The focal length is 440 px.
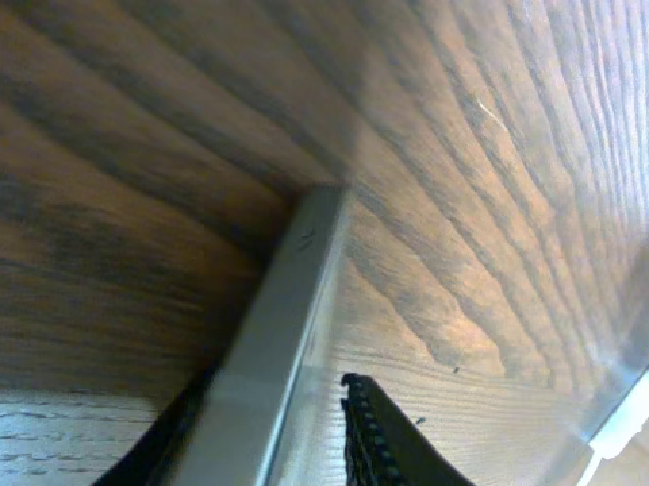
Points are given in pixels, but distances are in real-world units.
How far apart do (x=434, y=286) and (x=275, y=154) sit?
0.258 ft

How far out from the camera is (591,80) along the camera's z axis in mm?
136

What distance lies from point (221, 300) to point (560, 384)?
309 mm

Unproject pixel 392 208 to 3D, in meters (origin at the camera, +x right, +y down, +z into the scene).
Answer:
(0.016, -0.008, 0.107)

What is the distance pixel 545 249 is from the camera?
178mm

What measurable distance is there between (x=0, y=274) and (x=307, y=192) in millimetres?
53

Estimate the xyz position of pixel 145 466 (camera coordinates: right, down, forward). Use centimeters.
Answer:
(-2.5, 3.1, 5.8)

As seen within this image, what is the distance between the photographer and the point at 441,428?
20.7 centimetres

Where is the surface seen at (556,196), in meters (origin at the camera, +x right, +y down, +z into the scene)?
(0.082, -0.017, 0.161)

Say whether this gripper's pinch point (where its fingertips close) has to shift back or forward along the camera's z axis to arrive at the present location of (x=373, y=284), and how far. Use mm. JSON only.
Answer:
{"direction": "forward", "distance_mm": 22}

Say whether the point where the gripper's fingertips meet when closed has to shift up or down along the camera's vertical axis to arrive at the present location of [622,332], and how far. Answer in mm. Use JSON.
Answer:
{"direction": "down", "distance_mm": 38}

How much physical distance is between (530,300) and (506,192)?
79 mm

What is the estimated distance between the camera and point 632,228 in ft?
0.78

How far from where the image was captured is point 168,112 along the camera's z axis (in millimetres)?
63

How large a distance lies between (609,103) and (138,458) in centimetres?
16.9

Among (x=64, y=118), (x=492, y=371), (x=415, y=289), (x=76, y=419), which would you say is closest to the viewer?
(x=64, y=118)

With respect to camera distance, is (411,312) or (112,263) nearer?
(112,263)

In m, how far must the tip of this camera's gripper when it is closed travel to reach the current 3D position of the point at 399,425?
0.03

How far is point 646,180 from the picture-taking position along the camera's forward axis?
0.21m

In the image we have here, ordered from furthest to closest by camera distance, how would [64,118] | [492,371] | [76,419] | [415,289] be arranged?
1. [492,371]
2. [415,289]
3. [76,419]
4. [64,118]

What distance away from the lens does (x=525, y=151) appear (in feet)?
0.43

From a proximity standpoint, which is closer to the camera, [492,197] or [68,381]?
[68,381]

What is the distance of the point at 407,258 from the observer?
12.1cm

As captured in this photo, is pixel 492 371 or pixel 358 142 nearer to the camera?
pixel 358 142

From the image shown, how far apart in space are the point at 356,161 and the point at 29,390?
0.240ft

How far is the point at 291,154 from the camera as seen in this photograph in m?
0.08

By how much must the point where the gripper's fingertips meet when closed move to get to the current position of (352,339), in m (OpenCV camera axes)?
(0.015, -0.007, 0.028)
